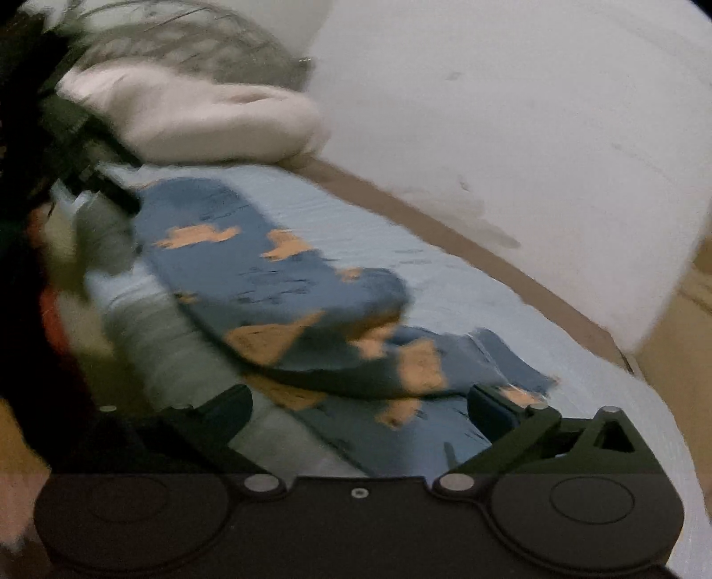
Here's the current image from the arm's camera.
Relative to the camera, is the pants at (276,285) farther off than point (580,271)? No.
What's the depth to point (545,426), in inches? About 2.9 inches from the camera.
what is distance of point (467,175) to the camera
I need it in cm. That's 140.9 centimeters.
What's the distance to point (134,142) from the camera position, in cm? It's about 47.3 centimeters away.
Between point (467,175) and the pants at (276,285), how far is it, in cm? About 138.0 centimeters, straight-line.
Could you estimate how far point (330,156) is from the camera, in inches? The depth is 69.9 inches.
